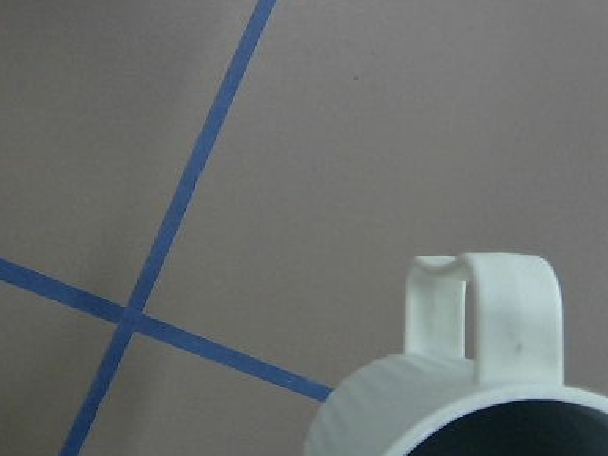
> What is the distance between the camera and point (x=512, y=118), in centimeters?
52.1 centimeters
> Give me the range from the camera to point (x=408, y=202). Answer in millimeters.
481 millimeters
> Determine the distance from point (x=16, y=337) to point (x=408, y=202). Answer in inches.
9.9 inches
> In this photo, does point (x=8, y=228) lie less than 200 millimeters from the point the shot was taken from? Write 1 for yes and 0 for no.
0
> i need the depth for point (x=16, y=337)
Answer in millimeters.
364 millimeters
